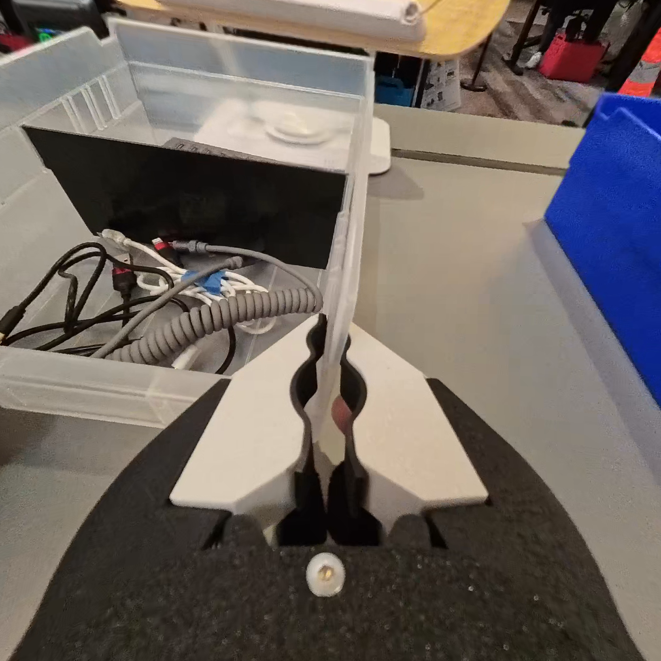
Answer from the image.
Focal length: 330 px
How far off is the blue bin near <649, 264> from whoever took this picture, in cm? Close to 21.9 centimeters.
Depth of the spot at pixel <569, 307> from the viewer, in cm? Approximately 26.2 centimeters.
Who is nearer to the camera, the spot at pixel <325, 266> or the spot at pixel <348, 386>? The spot at pixel <348, 386> is nearer.
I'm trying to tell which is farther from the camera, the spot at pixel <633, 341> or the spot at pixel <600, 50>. The spot at pixel <600, 50> sits farther back.
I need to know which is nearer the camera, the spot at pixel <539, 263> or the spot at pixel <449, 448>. Looks like the spot at pixel <449, 448>.
